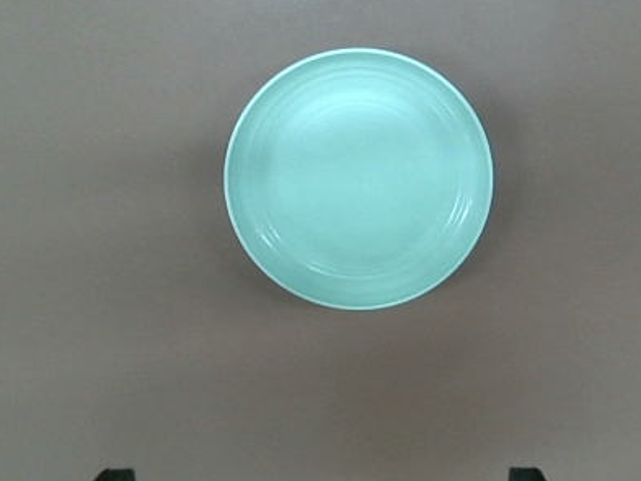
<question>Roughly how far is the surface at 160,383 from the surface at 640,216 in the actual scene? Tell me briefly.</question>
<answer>Estimated: 42.6 cm.</answer>
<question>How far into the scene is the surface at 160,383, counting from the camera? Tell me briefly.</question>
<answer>Close to 55.7 cm.</answer>
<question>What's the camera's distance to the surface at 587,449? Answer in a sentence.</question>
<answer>I'd say 56.2 cm.</answer>
